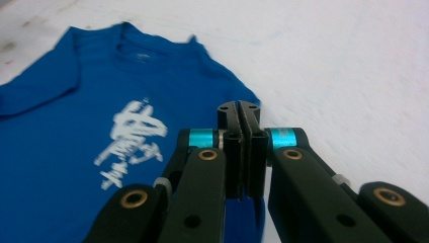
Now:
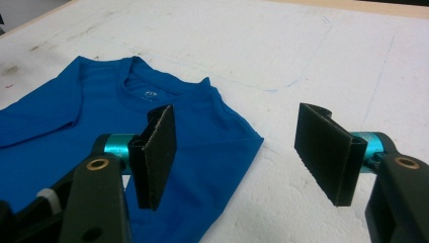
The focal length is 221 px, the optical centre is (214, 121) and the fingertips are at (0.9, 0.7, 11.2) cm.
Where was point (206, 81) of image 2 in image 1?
[194, 40]
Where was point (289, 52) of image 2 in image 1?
[273, 4]
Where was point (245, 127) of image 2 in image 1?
[232, 78]
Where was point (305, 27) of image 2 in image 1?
out of view
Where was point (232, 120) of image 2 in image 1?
[219, 73]
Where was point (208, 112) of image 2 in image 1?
[197, 68]
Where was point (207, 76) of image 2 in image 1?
[195, 35]
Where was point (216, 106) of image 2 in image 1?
[204, 61]
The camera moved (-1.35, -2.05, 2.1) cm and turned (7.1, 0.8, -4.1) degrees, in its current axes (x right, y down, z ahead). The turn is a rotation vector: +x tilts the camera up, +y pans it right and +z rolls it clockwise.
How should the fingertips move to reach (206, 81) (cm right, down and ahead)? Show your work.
In image 1: (194, 40)
Lens distortion: small, but the shift is too small to rely on once the turn is undone
Depth by eye ≈ 24.2 cm
Right of the camera = (x − centre x) × depth / focal length = (206 − 214) × 24.2 / 221 = -0.9 cm
Down from the camera = (y − centre y) × depth / focal length = (81 − 121) × 24.2 / 221 = -4.4 cm
Offset = (right, down, depth) − fingertips = (-0.9, -4.4, 24.2) − (0.9, 0.7, 11.2) = (-1.8, -5.1, 13.0) cm
If I closed now, would that point be between the fingertips? no
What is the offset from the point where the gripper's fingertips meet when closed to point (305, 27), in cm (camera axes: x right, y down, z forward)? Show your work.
In image 1: out of view, so can't triangulate
Depth by eye ≈ 30.5 cm
Right of the camera = (x − centre x) × depth / focal length = (305 − 214) × 30.5 / 221 = 12.6 cm
Down from the camera = (y − centre y) × depth / focal length = (27 − 121) × 30.5 / 221 = -13.0 cm
Offset = (right, down, depth) − fingertips = (12.6, -13.0, 30.5) − (0.9, 0.7, 11.2) = (11.7, -13.7, 19.3) cm
If I closed now, would that point be between the fingertips? no
